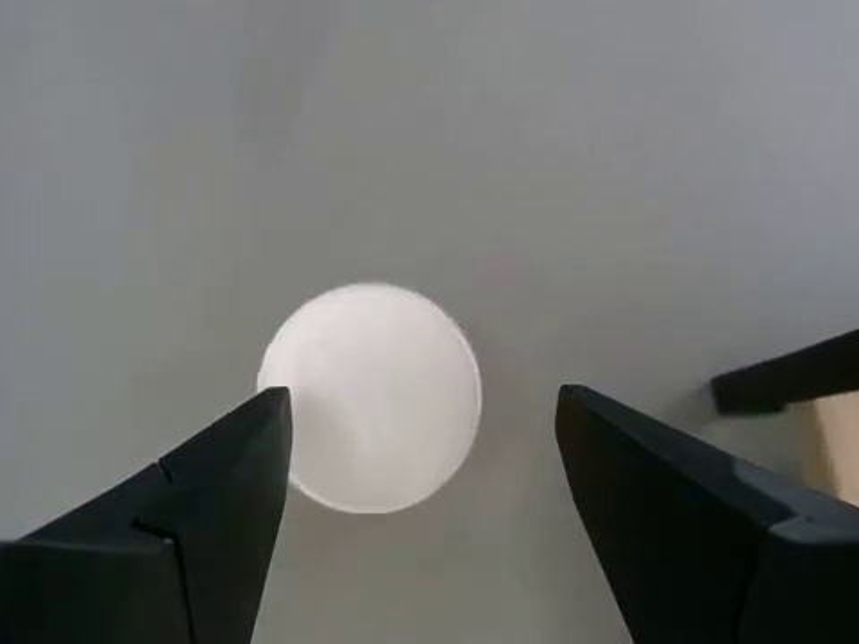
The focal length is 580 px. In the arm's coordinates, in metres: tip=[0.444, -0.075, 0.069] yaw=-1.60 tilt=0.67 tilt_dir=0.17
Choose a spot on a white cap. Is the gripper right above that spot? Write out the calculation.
White cap: at (371, 394)
Where the gripper would land: (440, 418)
Offset right in the picture ≈ -0.013 m
Offset up in the picture ≈ 0.005 m
Picture right, in the arm's axes = (cos(yaw), sin(yaw)) = (cos(-1.60), sin(-1.60)) = (-0.029, -1.000)
Picture up, in the arm's axes = (-sin(yaw), cos(yaw)) = (1.000, -0.029)
Move = offset right × picture right + offset up × picture up = -0.013 × (-0.029, -1.000) + 0.005 × (1.000, -0.029) = (0.005, 0.013) m
Target = tip + move = (0.444, -0.075) + (0.005, 0.013) = (0.449, -0.062) m
Length of the move = √(0.005² + 0.013²) = 0.014 m
Lined up (within 0.02 m)? 0.014 < 0.02, so yes
